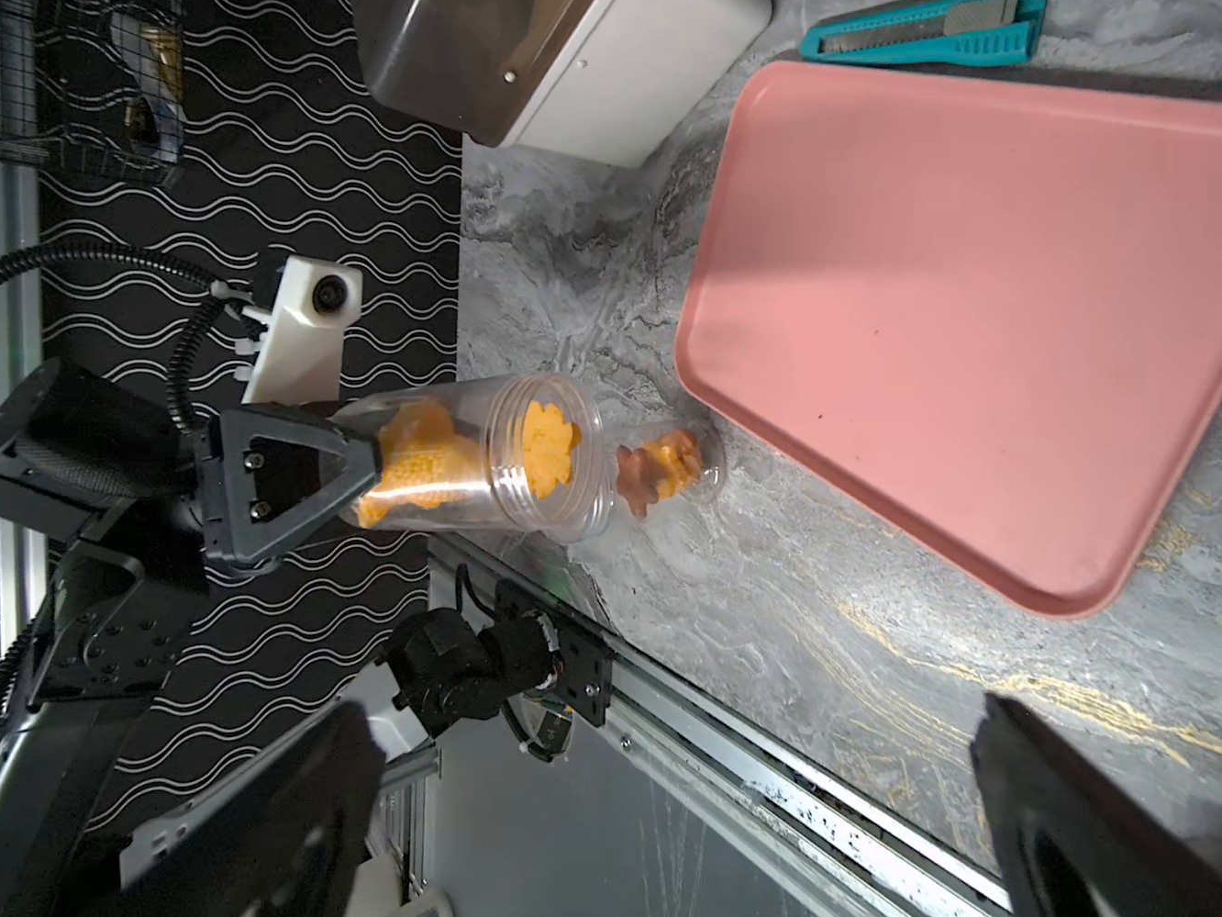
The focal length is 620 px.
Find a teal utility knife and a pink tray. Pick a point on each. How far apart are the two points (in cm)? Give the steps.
Teal utility knife: at (974, 27), depth ≈ 31.0 cm
Pink tray: at (993, 268), depth ≈ 31.7 cm
Difference in the image plane ≈ 11.3 cm
Depth difference = 31.7 - 31.0 = 0.7 cm
Straight-line distance = sqrt(difference in the image plane^2 + depth difference^2) = sqrt(11.3^2 + 0.7^2) = 11.3 cm
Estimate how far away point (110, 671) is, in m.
0.326
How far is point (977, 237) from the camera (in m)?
0.322
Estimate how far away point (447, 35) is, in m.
0.353
